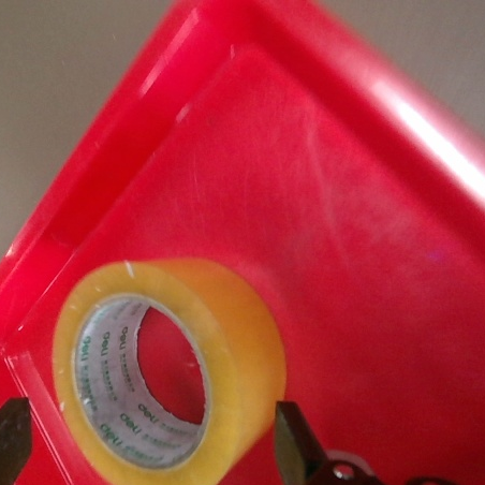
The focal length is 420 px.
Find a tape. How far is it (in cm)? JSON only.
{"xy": [251, 354], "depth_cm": 17.5}
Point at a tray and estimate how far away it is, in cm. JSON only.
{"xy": [353, 215], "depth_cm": 18.1}
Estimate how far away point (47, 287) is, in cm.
29.5
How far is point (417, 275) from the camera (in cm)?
16.9
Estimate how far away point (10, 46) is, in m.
0.306
